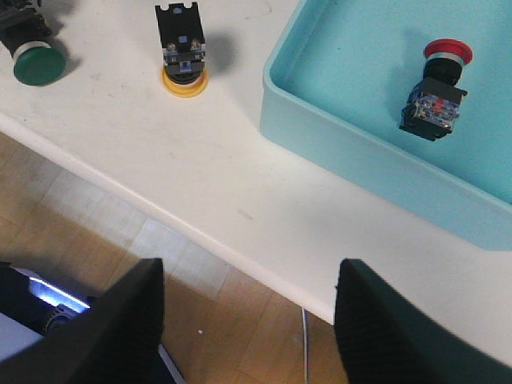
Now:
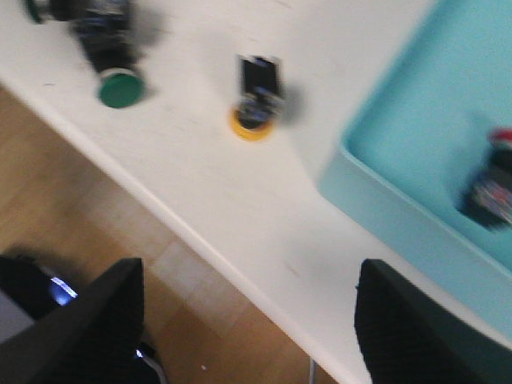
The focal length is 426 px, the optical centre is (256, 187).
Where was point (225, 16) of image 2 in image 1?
out of view
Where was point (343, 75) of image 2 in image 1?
[270, 12]
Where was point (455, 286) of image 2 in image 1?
[406, 200]
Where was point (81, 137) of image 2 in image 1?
[9, 122]
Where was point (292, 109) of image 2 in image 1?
[224, 56]
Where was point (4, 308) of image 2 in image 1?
out of view
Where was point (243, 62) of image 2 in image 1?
[156, 11]
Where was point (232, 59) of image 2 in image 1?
[154, 13]
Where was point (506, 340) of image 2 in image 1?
[462, 242]
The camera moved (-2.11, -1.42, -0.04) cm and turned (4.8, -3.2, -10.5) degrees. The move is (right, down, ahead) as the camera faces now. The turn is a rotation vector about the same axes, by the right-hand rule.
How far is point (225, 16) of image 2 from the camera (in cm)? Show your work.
Same point in image 1: out of view, so can't triangulate
Estimated depth ≈ 40.7 cm
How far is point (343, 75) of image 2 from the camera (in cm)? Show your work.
Same point in image 1: (270, 12)
Lens distortion: small
Corrected for the turn = (270, 12) rotated by (-4.8, 3.2, 10.5) degrees = (321, 59)
Parallax in x = 321 - 343 = -22 px
Pixels from centre = 321 - 256 = 65 px
Depth = (focal length * move right - pixels from centre * move ahead) / parallax = (426 * (-2.11) - 65 * (-0.04)) / (-22) = (-898.86 - (-2.6)) / (-22) = -896.26 / (-22) = 40.7 cm
